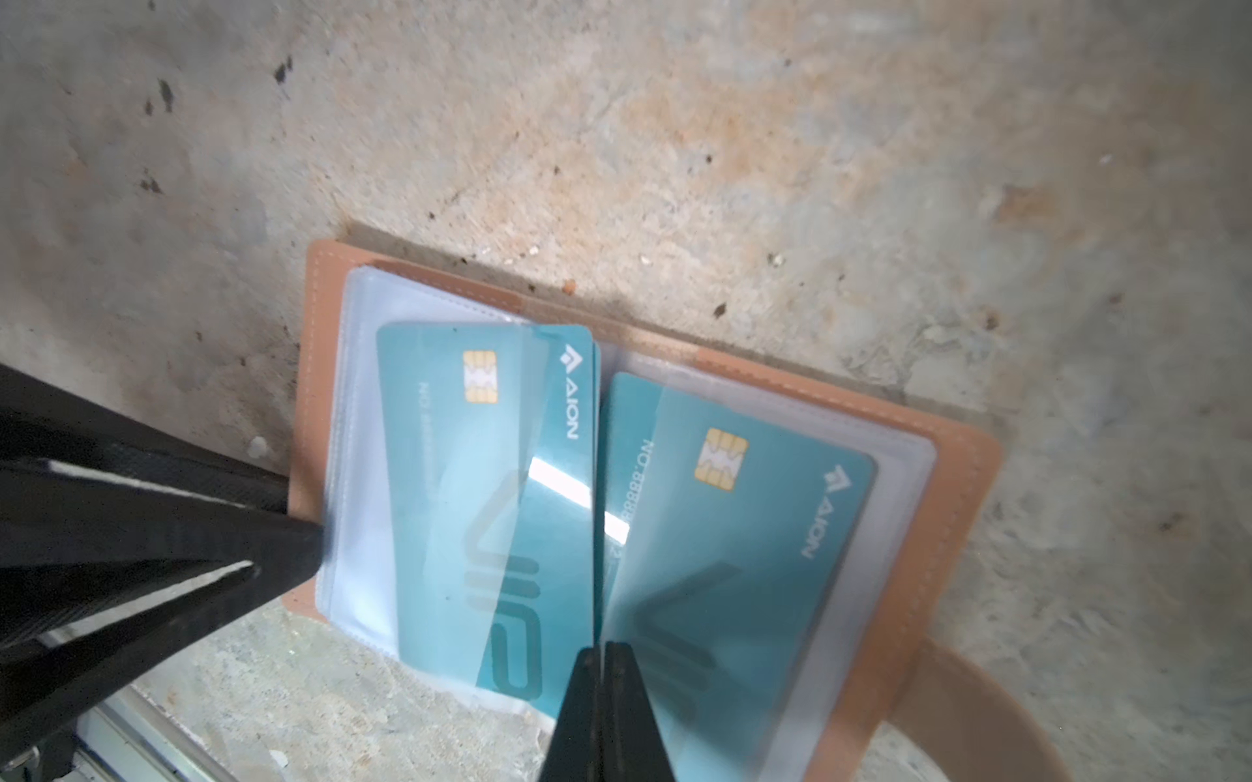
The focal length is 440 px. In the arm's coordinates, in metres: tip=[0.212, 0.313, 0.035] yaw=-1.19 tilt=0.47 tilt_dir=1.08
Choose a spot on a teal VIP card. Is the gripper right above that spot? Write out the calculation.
Teal VIP card: at (563, 595)
Going straight down, the gripper lands at: (624, 620)
Offset right in the image ≈ -0.010 m
Offset up in the image ≈ 0.012 m
Image right, in the arm's axes = (cos(yaw), sin(yaw)) = (cos(-1.19), sin(-1.19)) = (0.372, -0.928)
Image up, in the arm's axes = (-sin(yaw), cos(yaw)) = (0.928, 0.372)
Move = offset right * image right + offset up * image up = -0.010 * (0.372, -0.928) + 0.012 * (0.928, 0.372) = (0.007, 0.014) m
New position = tip + move = (0.212, 0.313) + (0.007, 0.014) = (0.219, 0.327) m
Length of the move = sqrt(0.007^2 + 0.014^2) = 0.016 m
Lined up (within 0.02 m)? 0.016 < 0.02, so yes
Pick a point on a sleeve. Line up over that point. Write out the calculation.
Sleeve: at (359, 440)
Going straight down, the gripper lands at: (624, 620)
Offset right in the image ≈ -0.066 m
Offset up in the image ≈ 0.043 m
Image right, in the arm's axes = (cos(yaw), sin(yaw)) = (cos(-1.19), sin(-1.19)) = (0.372, -0.928)
Image up, in the arm's axes = (-sin(yaw), cos(yaw)) = (0.928, 0.372)
Move = offset right * image right + offset up * image up = -0.066 * (0.372, -0.928) + 0.043 * (0.928, 0.372) = (0.015, 0.077) m
New position = tip + move = (0.212, 0.313) + (0.015, 0.077) = (0.227, 0.390) m
Length of the move = sqrt(0.015^2 + 0.077^2) = 0.078 m
Lined up to begin with (within 0.02 m)? 0.078 >= 0.02, so no
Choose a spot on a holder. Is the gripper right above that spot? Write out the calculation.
Holder: at (949, 487)
Going straight down, the gripper lands at: (624, 620)
Offset right in the image ≈ 0.068 m
Offset up in the image ≈ 0.038 m
Image right, in the arm's axes = (cos(yaw), sin(yaw)) = (cos(-1.19), sin(-1.19)) = (0.372, -0.928)
Image up, in the arm's axes = (-sin(yaw), cos(yaw)) = (0.928, 0.372)
Move = offset right * image right + offset up * image up = 0.068 * (0.372, -0.928) + 0.038 * (0.928, 0.372) = (0.061, -0.049) m
New position = tip + move = (0.212, 0.313) + (0.061, -0.049) = (0.273, 0.264) m
Length of the move = sqrt(0.061^2 + (-0.049)^2) = 0.078 m
Lined up (within 0.02 m)? 0.078 >= 0.02, so no
